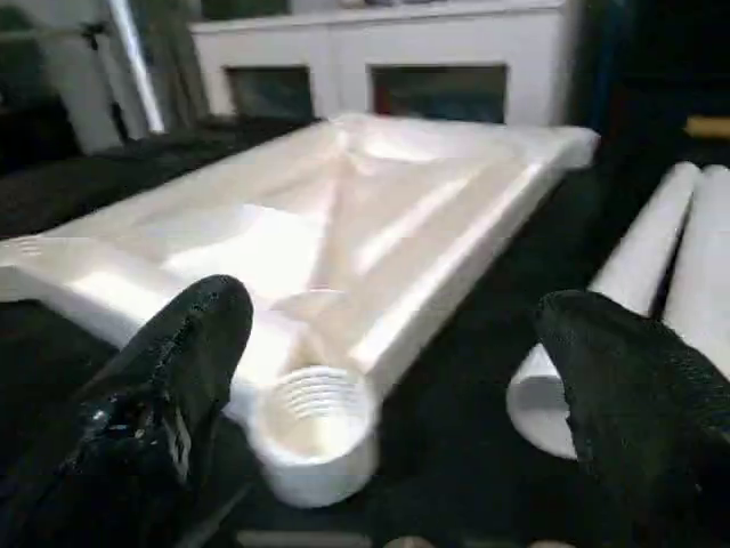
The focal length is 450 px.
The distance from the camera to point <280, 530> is 8in.
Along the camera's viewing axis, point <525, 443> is 8in out.
